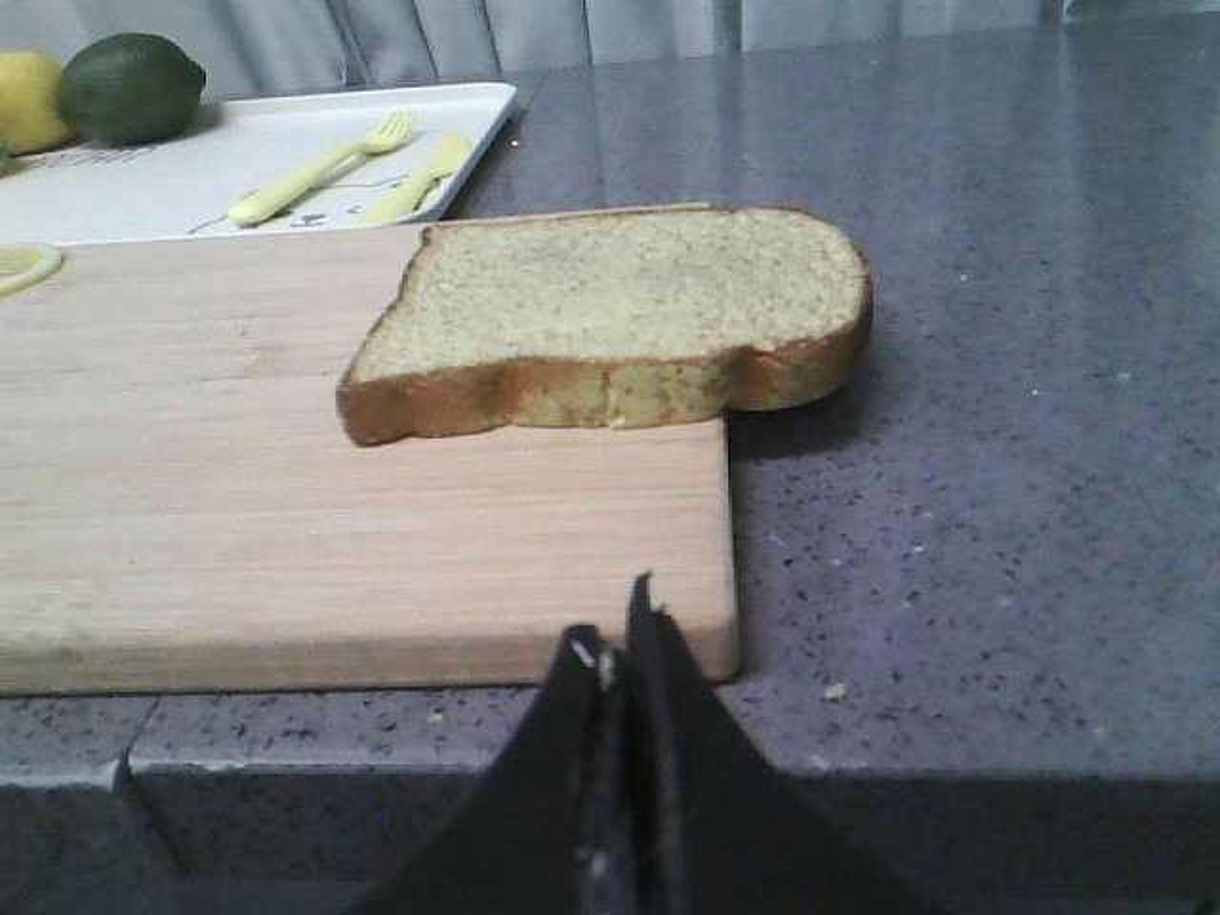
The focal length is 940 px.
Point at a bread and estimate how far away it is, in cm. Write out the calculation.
Pixel: (630, 315)
Opposite edges: (368, 335), (870, 303)
Apparent size = √((870 − 368)² + (335 − 303)²) = 503 px
Actual size ≈ 14.0 cm
Distance = focal length × actual size ÷ apparent size = 940 × 14.0 ÷ 503 = 26.2 cm
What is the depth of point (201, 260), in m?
0.381
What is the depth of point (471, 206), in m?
0.457
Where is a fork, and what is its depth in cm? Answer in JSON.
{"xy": [256, 208], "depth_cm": 45.5}
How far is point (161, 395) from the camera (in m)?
0.286
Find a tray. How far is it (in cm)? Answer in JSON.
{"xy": [90, 191], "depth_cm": 53.2}
